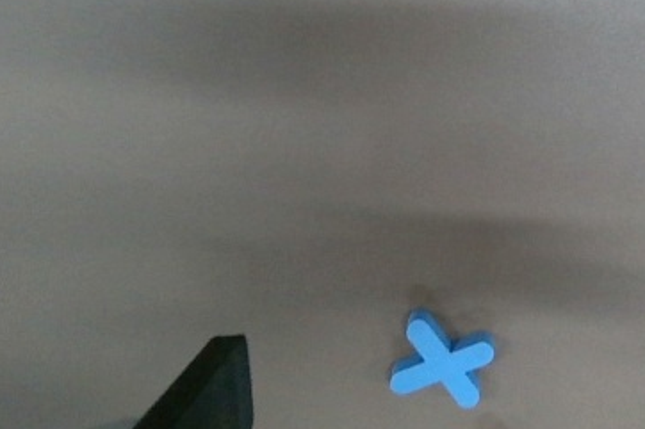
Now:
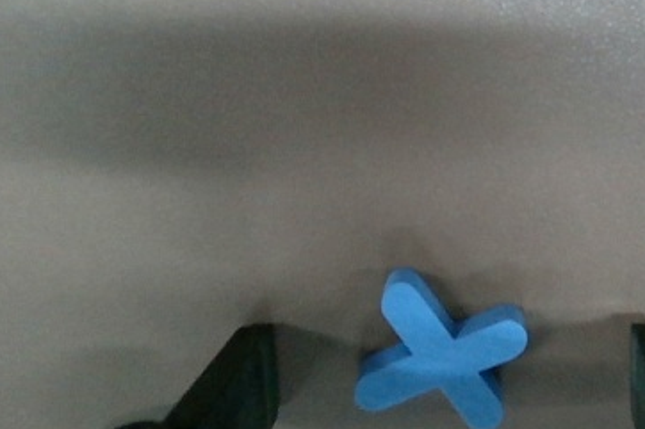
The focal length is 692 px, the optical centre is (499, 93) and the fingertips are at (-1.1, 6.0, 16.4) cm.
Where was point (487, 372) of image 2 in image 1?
[470, 372]
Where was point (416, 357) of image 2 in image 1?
[427, 363]
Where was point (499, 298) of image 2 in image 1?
[479, 326]
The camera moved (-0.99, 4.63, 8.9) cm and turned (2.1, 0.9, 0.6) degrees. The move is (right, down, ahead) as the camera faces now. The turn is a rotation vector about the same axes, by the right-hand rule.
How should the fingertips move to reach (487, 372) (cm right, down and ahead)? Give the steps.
In image 1: (470, 372)
Lens distortion: small
With the camera's turn undone = (470, 372) rotated by (-2.1, -0.9, -0.6) degrees = (462, 403)
Parallax in y = 403 − 372 = 31 px
Pixels from centre = 403 − 93 = 310 px
Depth = (focal length × move down − pixels from centre × move ahead) ÷ parallax = (692 × 4.63 − 310 × 8.9) ÷ 31 = (3203.96 − 2759) ÷ 31 = 444.96 ÷ 31 = 14.4 cm
Right of the camera = (x − centre x) × depth ÷ focal length = (487 − 499) × 14.4 ÷ 692 = -0.2 cm
Down from the camera = (y − centre y) × depth ÷ focal length = (372 − 93) × 14.4 ÷ 692 = 5.8 cm
From the fingertips = (right, down, depth) − fingertips = (-0.2, 5.8, 14.4) − (-1.1, 6.0, 16.4) = (0.9, -0.2, -2.0) cm
If I closed now, would that point be between the fingertips? yes
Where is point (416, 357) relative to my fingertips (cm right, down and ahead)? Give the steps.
In image 1: (427, 363)
Lens distortion: small
With the camera's turn undone = (427, 363) rotated by (-2.1, -0.9, -0.6) degrees = (418, 394)
Parallax in y = 394 − 357 = 37 px
Pixels from centre = 394 − 93 = 301 px
Depth = (focal length × move down − pixels from centre × move ahead) ÷ parallax = (692 × 4.63 − 301 × 8.9) ÷ 37 = (3203.96 − 2678.9) ÷ 37 = 525.06 ÷ 37 = 14.2 cm
Right of the camera = (x − centre x) × depth ÷ focal length = (416 − 499) × 14.2 ÷ 692 = -1.7 cm
Down from the camera = (y − centre y) × depth ÷ focal length = (357 − 93) × 14.2 ÷ 692 = 5.4 cm
From the fingertips = (right, down, depth) − fingertips = (-1.7, 5.4, 14.2) − (-1.1, 6.0, 16.4) = (-0.6, -0.6, -2.2) cm
If I closed now, would that point be between the fingertips? yes
